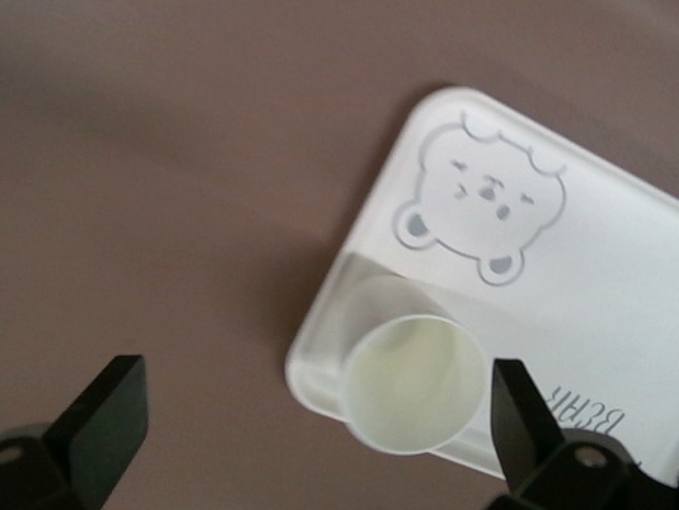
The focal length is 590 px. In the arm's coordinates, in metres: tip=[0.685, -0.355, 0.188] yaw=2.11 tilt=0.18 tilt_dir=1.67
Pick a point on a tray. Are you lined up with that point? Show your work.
Tray: pixel (638, 306)
Spot straight below the gripper: (286, 222)
Gap right in the image ≈ 0.234 m
Gap up in the image ≈ -0.071 m
Image right, in the arm's axes = (cos(yaw), sin(yaw)) = (cos(2.11), sin(2.11)) = (-0.513, 0.858)
Image up, in the arm's axes = (-sin(yaw), cos(yaw)) = (-0.858, -0.513)
Move = gap right · image right + gap up · image up = 0.234 · (-0.513, 0.858) + (-0.071) · (-0.858, -0.513) = (-0.059, 0.237) m
New position = tip + move = (0.685, -0.355) + (-0.059, 0.237) = (0.626, -0.118) m
Distance to move = √((-0.059)² + 0.237²) = 0.244 m
Lined up (within 0.02 m)? 0.244 ≥ 0.02, so no
